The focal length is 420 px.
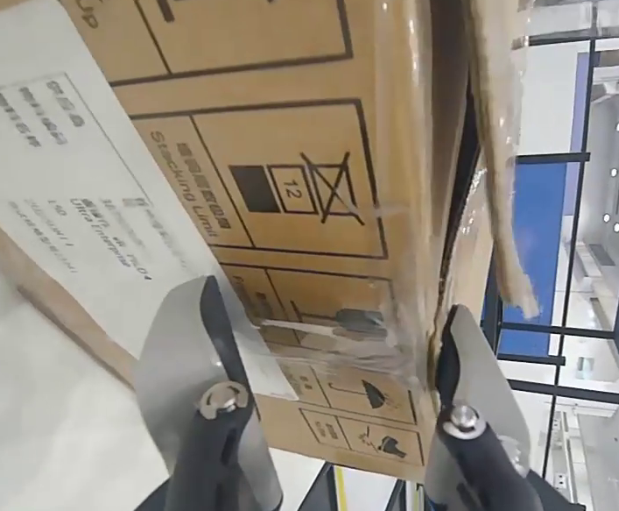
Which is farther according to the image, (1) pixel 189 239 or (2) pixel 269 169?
(1) pixel 189 239

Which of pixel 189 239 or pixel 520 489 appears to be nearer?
pixel 520 489

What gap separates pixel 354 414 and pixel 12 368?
0.129 metres

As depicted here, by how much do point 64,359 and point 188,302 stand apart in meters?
0.112

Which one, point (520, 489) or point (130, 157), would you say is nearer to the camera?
point (520, 489)

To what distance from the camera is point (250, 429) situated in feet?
0.269

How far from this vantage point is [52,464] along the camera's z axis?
0.174m

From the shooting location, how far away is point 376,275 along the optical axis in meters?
0.093

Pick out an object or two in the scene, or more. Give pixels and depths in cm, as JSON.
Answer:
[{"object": "box", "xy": [244, 66], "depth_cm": 7.5}]

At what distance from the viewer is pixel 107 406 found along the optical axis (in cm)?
20.0

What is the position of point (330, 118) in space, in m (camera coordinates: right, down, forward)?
(0.004, -0.023, 0.074)

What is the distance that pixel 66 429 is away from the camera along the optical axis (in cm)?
18.1

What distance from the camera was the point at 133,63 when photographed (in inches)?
3.33

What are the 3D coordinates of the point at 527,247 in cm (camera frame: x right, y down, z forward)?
(152.2, -6.9, 281.0)

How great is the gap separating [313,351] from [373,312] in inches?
1.20

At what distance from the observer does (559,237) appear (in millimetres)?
2710

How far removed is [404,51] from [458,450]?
0.224 feet

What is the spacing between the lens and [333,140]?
77 mm
